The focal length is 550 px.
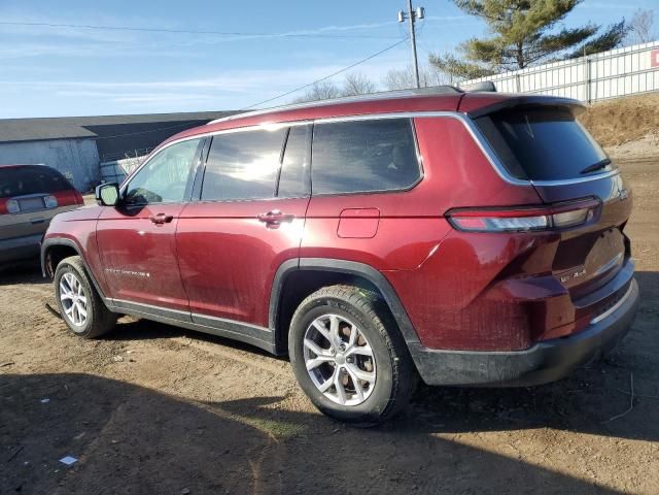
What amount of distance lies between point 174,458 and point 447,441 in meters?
1.54

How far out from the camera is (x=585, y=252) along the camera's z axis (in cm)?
279

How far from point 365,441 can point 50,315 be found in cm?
462

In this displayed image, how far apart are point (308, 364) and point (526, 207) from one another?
1.62 meters

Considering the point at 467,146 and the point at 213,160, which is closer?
the point at 467,146

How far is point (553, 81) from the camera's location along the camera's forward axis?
23812mm

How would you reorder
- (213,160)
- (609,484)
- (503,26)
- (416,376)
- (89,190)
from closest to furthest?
1. (609,484)
2. (416,376)
3. (213,160)
4. (503,26)
5. (89,190)

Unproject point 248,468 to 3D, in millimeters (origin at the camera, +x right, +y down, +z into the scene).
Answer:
(-434, 1187, 2947)

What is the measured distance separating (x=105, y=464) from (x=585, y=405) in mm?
2798

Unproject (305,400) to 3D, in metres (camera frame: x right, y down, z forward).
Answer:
(-0.16, 1.02, 3.66)

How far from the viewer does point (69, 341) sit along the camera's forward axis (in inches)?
207

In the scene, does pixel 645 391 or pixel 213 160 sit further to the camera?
pixel 213 160

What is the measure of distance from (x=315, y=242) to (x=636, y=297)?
1979 mm

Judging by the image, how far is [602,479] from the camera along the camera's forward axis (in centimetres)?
262

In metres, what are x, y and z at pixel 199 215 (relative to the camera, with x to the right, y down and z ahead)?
(-0.94, -0.23, 3.95)

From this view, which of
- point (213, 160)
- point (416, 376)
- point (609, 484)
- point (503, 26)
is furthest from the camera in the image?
point (503, 26)

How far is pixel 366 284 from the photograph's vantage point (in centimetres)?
314

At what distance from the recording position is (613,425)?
10.0 ft

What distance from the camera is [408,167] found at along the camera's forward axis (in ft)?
9.79

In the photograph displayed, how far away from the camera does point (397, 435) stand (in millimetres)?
3156

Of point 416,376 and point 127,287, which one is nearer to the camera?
point 416,376

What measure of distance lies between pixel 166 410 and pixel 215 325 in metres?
0.68

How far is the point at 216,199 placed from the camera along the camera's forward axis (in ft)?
12.9
